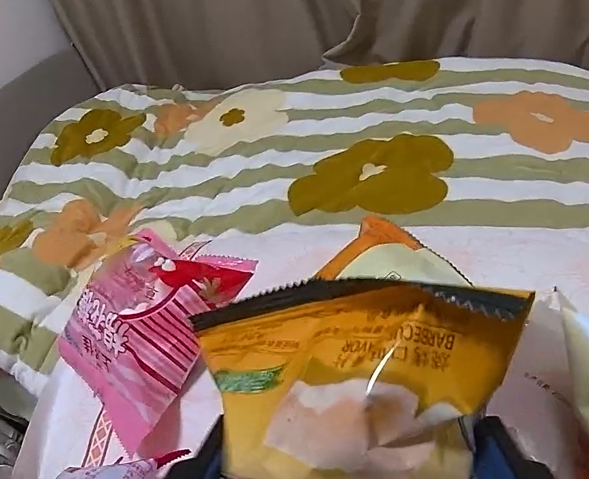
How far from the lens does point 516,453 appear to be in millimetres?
75

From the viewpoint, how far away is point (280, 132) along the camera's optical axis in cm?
86.2

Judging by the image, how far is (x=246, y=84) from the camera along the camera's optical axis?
4.493 feet

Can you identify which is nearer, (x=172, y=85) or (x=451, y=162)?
(x=451, y=162)

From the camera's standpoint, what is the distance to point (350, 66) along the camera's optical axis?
1093 millimetres

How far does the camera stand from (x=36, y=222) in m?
0.76

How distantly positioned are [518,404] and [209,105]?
115.4cm

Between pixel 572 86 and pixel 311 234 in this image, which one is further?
pixel 572 86

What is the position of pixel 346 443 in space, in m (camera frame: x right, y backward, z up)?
(0.010, -0.077, -0.042)

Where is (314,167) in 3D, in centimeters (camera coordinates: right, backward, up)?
(3.3, -70.3, 12.6)

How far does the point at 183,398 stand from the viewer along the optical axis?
0.673 ft

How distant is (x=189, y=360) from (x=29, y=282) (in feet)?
1.94

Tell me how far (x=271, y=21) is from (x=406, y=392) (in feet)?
4.40

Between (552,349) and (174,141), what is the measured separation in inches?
40.46

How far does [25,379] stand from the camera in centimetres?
51.8

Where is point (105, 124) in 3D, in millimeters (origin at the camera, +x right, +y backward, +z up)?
(-575, -1103, 366)

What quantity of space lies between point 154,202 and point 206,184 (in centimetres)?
12.1

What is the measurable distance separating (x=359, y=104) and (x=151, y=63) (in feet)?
3.02

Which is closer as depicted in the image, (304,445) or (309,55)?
(304,445)

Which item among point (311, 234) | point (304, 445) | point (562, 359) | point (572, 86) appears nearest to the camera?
point (304, 445)

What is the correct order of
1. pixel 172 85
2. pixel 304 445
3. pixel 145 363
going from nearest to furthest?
1. pixel 304 445
2. pixel 145 363
3. pixel 172 85

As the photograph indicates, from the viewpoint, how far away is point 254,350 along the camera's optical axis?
0.337 feet

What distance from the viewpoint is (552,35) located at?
0.97 meters
